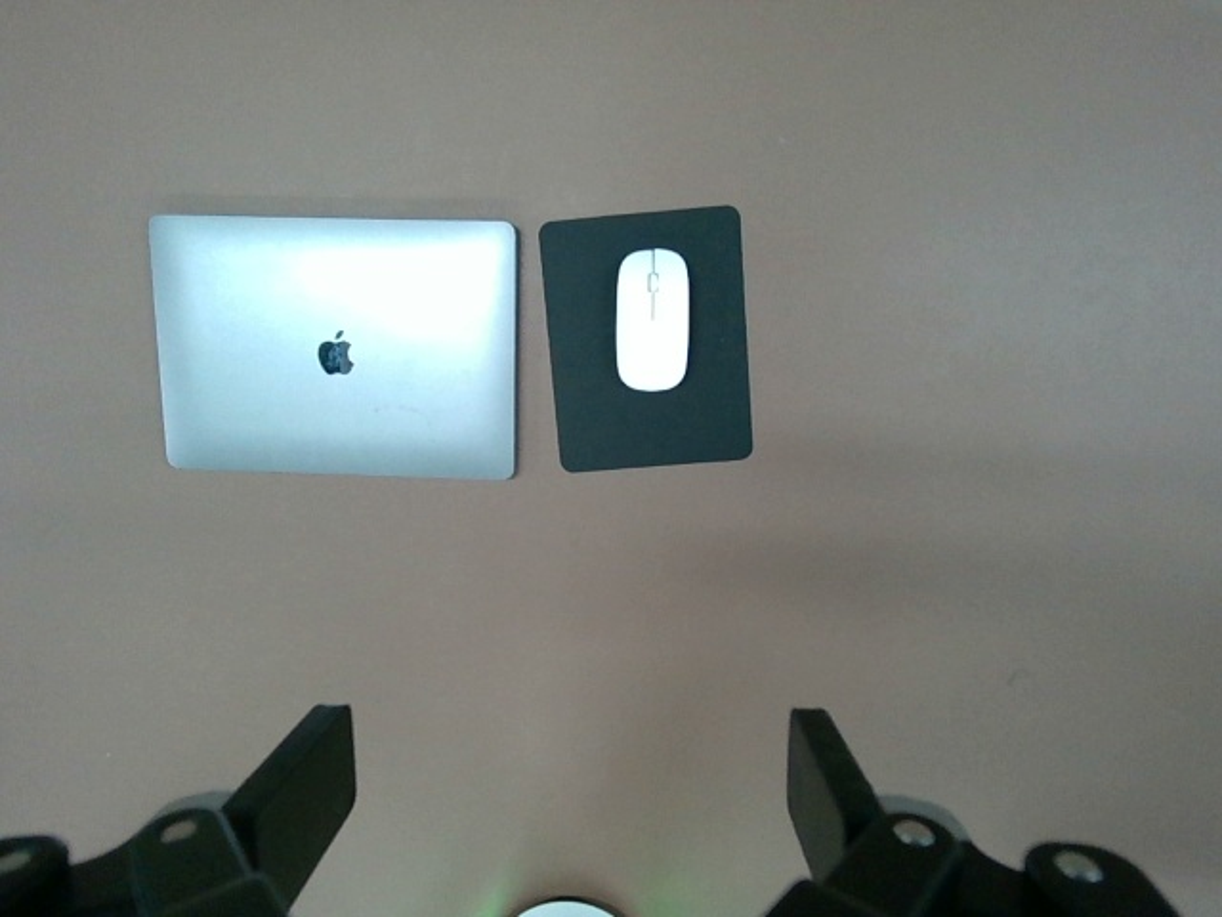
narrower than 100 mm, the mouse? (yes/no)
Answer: yes
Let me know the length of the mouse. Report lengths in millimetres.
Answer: 113 mm
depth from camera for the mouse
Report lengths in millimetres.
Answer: 595 mm
